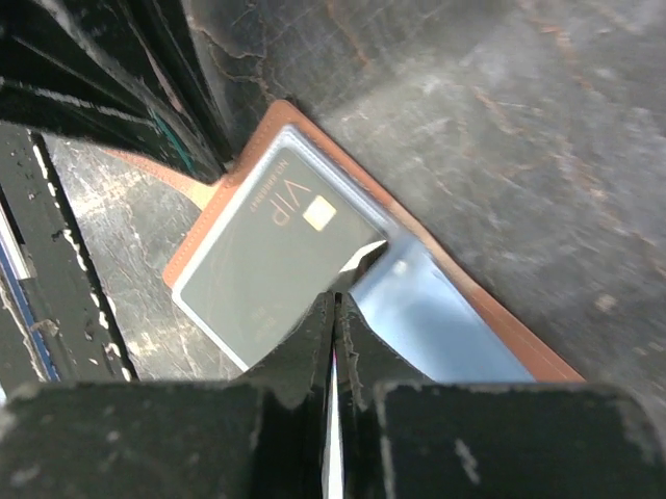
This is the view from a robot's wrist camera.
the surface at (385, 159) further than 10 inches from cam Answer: No
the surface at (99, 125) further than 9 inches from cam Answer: No
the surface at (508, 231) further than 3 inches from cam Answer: Yes
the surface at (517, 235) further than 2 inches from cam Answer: Yes
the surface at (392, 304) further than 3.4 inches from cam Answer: Yes
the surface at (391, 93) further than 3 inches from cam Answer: Yes
